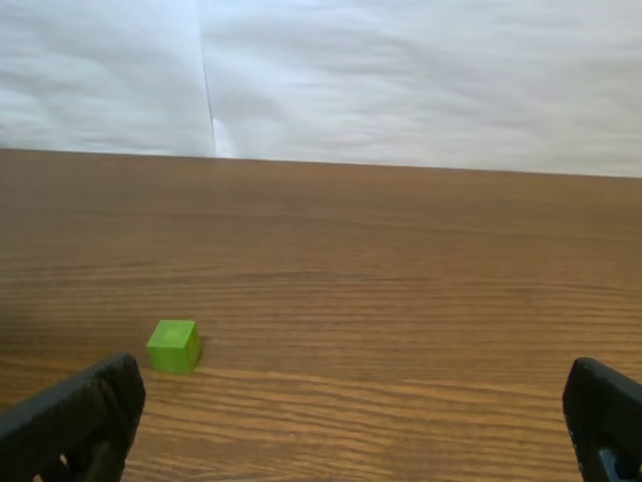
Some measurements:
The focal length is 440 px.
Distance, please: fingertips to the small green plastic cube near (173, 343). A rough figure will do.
237 mm
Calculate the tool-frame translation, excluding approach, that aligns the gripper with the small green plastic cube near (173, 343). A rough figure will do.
left by 125 mm / down by 127 mm
